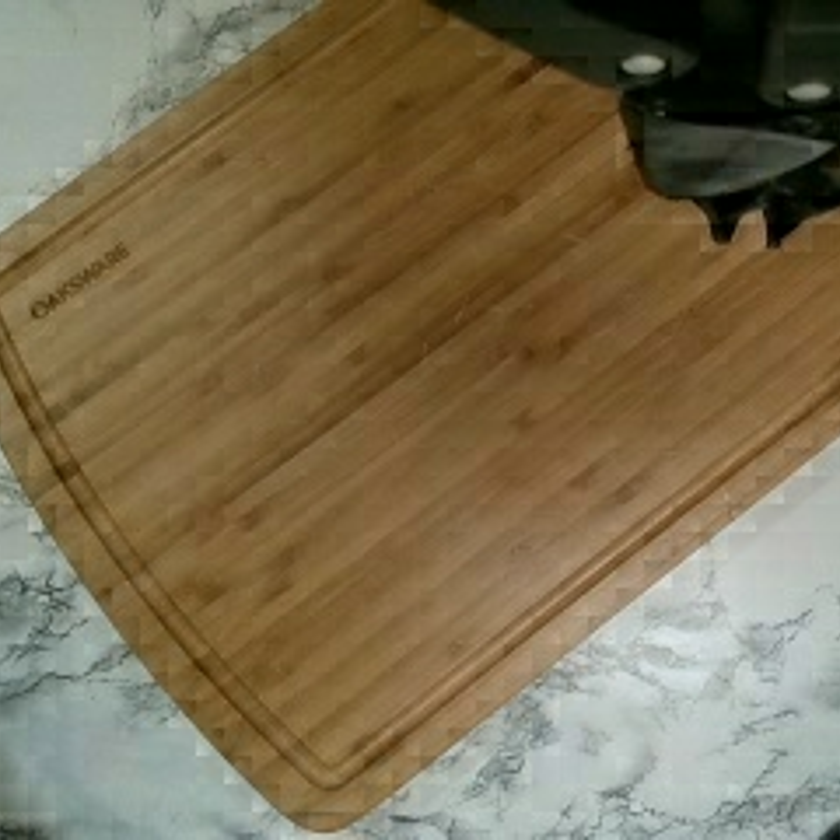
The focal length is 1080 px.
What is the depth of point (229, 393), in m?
0.466
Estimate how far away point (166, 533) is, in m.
0.458
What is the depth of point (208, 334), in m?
0.471
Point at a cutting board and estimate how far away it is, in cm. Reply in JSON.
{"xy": [418, 404], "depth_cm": 46.2}
